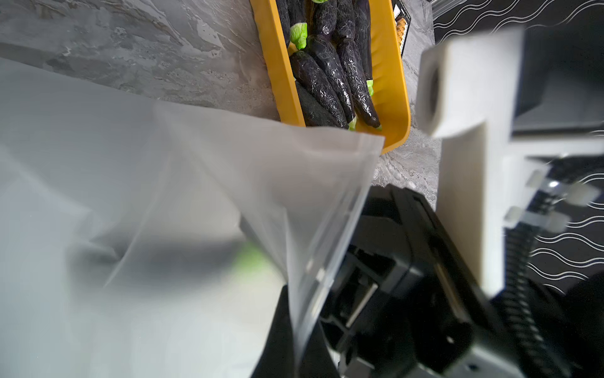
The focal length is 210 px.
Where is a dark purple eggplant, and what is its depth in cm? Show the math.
Location: (326, 20)
Opposite edges: (312, 17), (336, 20)
Span in pixels = √((336 − 312)² + (20 − 17)²) = 24 px
Real span ≈ 3.7 cm
Depth = focal length × real span ÷ span in pixels = 210 × 3.7 ÷ 24 = 32.4 cm
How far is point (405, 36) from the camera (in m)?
0.479
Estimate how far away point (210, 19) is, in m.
0.255
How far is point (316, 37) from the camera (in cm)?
30.0
